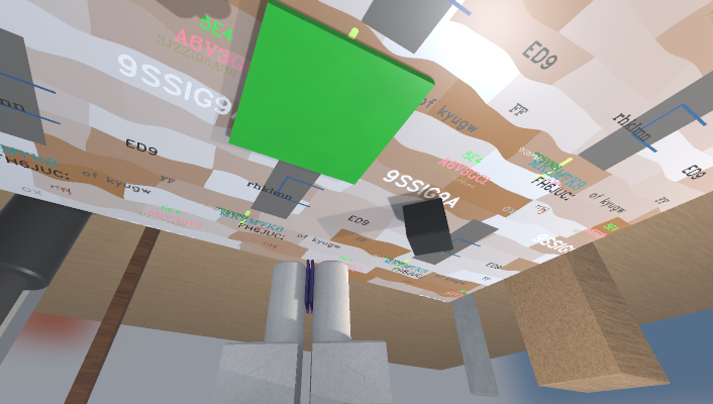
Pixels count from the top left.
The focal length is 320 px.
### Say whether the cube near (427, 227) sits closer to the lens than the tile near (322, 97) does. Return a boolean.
false

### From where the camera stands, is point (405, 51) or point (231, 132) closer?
point (405, 51)

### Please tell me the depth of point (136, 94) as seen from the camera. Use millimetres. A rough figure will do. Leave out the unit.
203

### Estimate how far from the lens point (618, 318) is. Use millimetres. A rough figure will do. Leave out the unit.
1679

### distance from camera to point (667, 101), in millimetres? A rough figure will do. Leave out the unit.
222

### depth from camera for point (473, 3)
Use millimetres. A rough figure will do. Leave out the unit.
168

